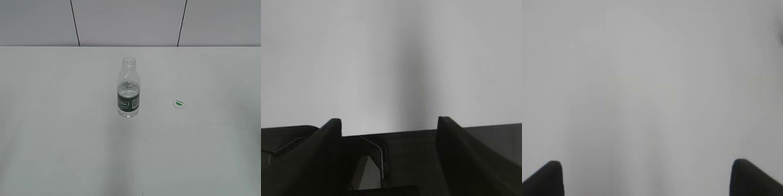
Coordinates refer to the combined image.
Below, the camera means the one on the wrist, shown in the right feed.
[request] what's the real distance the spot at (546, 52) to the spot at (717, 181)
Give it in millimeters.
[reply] 362 millimeters.
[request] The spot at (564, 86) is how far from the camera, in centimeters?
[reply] 43.7 centimeters.
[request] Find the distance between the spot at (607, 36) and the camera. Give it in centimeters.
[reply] 50.2 centimeters.
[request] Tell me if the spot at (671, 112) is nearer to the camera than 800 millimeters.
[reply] Yes.
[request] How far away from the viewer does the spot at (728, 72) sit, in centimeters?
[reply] 43.3 centimeters.
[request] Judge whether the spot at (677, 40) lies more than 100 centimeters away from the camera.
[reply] No.
